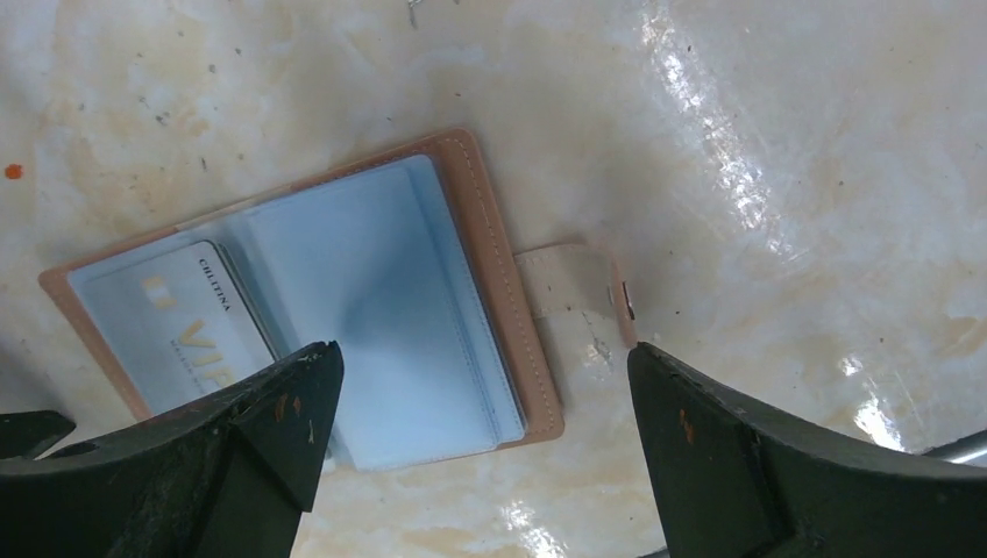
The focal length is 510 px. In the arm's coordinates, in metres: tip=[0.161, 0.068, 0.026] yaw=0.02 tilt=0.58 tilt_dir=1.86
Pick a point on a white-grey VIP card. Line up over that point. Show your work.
White-grey VIP card: at (165, 305)
Spot straight below the gripper: (486, 339)
Gap right in the picture: about -0.109 m
Gap up in the picture: about 0.005 m
Picture right, in the arm's axes = (cos(yaw), sin(yaw)) = (cos(0.02), sin(0.02)) = (1.000, 0.020)
Picture up, in the arm's axes = (-sin(yaw), cos(yaw)) = (-0.020, 1.000)
Move = gap right * picture right + gap up * picture up = -0.109 * (1.000, 0.020) + 0.005 * (-0.020, 1.000) = (-0.109, 0.003) m
New position = tip + move = (0.161, 0.068) + (-0.109, 0.003) = (0.052, 0.071) m
Length of the move = sqrt((-0.109)^2 + 0.003^2) = 0.109 m
Lined up to begin with (within 0.02 m)? 0.109 >= 0.02, so no
